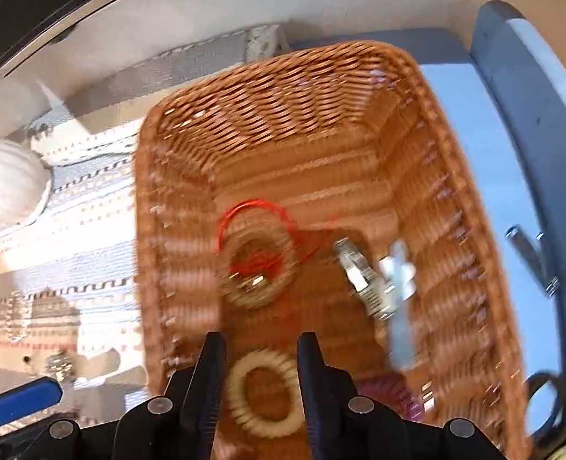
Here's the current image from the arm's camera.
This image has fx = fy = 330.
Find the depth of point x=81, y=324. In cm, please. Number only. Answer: 25.9
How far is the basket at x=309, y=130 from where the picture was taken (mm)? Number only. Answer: 245
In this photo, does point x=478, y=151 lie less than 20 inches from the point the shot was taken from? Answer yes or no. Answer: Yes
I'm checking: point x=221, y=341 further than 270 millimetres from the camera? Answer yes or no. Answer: No
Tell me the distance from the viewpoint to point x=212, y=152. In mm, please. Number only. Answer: 251
